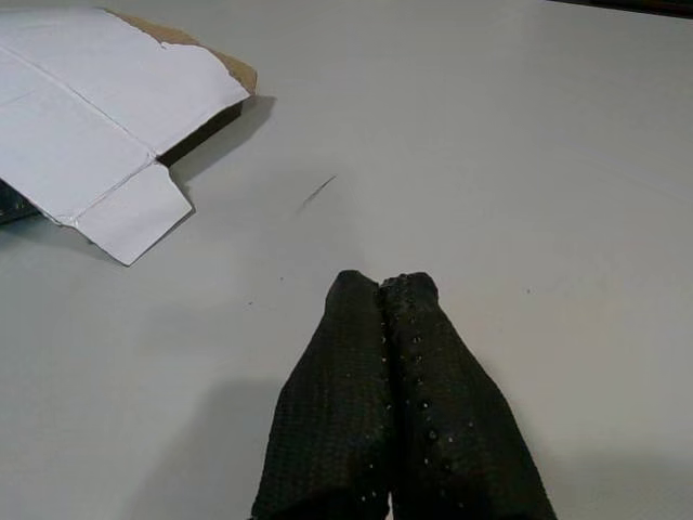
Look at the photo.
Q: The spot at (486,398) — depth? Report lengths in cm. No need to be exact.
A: roughly 6 cm
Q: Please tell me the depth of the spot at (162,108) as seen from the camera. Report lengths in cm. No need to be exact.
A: roughly 21 cm
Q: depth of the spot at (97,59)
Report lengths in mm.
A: roughly 202 mm
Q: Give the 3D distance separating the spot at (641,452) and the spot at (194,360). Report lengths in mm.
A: roughly 139 mm
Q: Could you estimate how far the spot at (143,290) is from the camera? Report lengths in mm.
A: roughly 165 mm
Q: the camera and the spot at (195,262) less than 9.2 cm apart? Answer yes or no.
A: no
